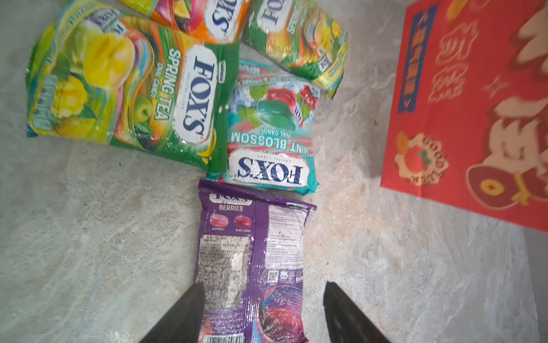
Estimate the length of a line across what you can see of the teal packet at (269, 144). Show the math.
True size ≈ 13.3 cm
Edge pixels: (261, 187), (285, 72)
Apparent size = √((285 - 261)² + (187 - 72)²) = 117 px
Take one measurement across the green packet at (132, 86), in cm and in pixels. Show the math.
True size ≈ 11.3 cm
Edge pixels: (121, 146), (146, 20)
Apparent size = √((146 - 121)² + (146 - 20)²) = 128 px
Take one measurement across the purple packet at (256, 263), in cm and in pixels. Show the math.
True size ≈ 11.0 cm
Edge pixels: (196, 261), (302, 265)
Apparent size = √((302 - 196)² + (265 - 261)²) = 106 px
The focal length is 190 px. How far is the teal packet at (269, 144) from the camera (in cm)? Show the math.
Distance from the camera = focal length × true size / apparent size = 190 × 13.3 / 117 = 21.6 cm
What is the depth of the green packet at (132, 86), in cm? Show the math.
Distance from the camera = focal length × true size / apparent size = 190 × 11.3 / 128 = 16.8 cm
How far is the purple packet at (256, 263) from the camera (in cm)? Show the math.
Distance from the camera = focal length × true size / apparent size = 190 × 11.0 / 106 = 19.7 cm
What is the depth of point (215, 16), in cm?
21.1
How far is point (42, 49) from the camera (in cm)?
15.3
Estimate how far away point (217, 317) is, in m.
0.166
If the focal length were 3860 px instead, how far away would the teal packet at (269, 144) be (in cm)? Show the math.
Distance from the camera = focal length × true size / apparent size = 3860 × 13.3 / 117 = 438.8 cm
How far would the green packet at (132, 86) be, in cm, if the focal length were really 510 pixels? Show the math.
Distance from the camera = focal length × true size / apparent size = 510 × 11.3 / 128 = 45.0 cm
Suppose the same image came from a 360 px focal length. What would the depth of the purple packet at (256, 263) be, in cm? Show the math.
Distance from the camera = focal length × true size / apparent size = 360 × 11.0 / 106 = 37.4 cm
